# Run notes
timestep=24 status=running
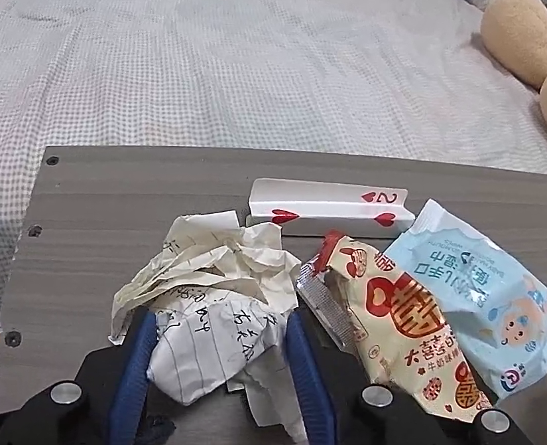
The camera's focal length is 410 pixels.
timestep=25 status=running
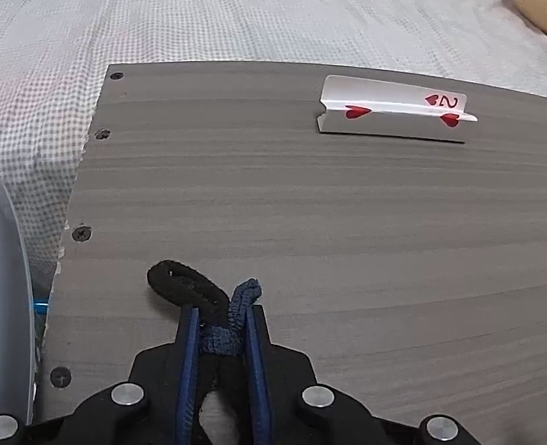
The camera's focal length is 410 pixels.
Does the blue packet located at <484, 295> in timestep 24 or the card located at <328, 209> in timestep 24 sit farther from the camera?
card
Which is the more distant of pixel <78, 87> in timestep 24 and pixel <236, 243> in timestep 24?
pixel <78, 87> in timestep 24
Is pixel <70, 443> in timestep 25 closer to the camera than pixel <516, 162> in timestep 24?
yes
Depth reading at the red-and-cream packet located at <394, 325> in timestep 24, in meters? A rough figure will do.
0.16
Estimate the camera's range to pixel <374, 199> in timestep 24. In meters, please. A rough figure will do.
0.21
